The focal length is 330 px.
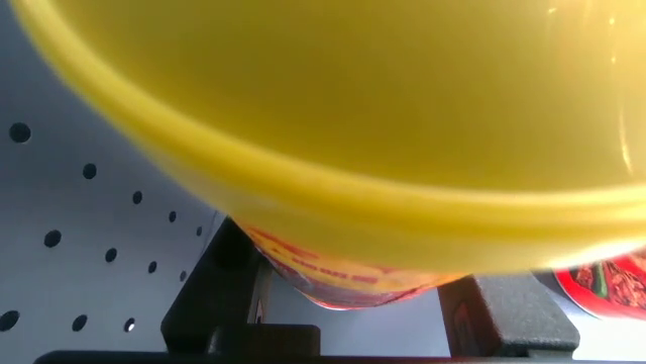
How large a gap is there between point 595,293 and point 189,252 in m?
0.216

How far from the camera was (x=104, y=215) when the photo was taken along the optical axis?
12.4 cm

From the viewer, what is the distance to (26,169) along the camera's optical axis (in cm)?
9.7

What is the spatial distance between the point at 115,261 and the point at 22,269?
3.3 cm

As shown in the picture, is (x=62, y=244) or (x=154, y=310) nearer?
(x=62, y=244)

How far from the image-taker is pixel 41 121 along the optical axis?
100mm

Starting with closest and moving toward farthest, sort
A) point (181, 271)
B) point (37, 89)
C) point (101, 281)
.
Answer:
point (37, 89) < point (101, 281) < point (181, 271)

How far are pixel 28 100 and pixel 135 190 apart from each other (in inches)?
1.94

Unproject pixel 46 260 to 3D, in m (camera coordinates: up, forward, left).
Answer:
(-0.024, 0.106, 0.088)

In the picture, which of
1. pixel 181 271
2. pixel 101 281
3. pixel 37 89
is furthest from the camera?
pixel 181 271

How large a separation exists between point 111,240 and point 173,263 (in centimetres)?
4.0

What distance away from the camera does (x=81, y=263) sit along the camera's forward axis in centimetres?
11.7

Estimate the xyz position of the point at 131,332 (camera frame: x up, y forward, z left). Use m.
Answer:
(-0.062, 0.142, 0.082)

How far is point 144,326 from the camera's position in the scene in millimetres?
150

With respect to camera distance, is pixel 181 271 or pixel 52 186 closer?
pixel 52 186

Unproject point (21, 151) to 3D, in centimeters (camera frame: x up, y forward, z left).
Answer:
(1.0, 9.5, 8.6)

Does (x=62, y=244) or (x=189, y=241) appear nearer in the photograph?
(x=62, y=244)

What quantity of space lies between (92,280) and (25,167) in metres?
0.047

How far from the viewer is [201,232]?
18.3 cm

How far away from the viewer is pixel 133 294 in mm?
142

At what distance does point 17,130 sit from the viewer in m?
0.094

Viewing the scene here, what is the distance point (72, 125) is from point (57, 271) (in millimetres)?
48

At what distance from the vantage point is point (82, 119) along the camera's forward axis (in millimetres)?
112
